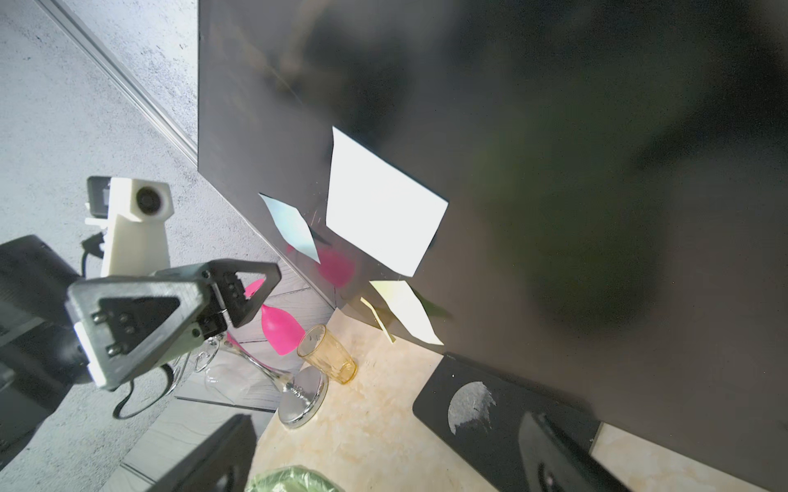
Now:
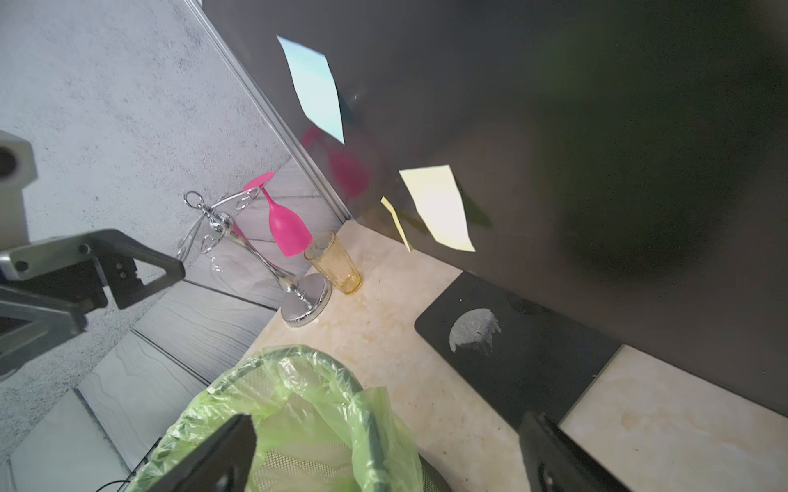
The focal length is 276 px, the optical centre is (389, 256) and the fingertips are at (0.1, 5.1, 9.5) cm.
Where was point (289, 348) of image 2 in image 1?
[282, 471]
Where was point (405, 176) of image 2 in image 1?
[375, 285]
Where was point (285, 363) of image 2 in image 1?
[278, 489]
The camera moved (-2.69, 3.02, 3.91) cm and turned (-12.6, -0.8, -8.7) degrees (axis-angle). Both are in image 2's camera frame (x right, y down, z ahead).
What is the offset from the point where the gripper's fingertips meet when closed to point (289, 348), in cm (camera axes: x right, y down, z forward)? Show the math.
Match in image 1: (282, 471)
Lens distortion: small, but non-square pixels can throw off triangulation
Estimated depth ≈ 24.4 cm
Right of the camera ≈ -8.8 cm
Down from the camera ≈ 7.5 cm
From the fingertips = (right, down, depth) − fingertips = (-8.8, 7.5, 24.4) − (0.1, 5.1, 9.5) = (-8.9, 2.4, 14.9) cm
Would the fingertips close on that exact spot? no
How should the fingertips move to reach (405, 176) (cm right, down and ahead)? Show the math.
Match in image 1: (375, 285)
Lens distortion: small, but non-square pixels can throw off triangulation
Estimated depth ≈ 26.5 cm
Right of the camera ≈ 1.5 cm
Down from the camera ≈ -7.3 cm
From the fingertips = (right, down, depth) − fingertips = (1.5, -7.3, 26.5) − (0.1, 5.1, 9.5) = (1.4, -12.4, 17.0) cm
Would the fingertips close on that exact spot? no
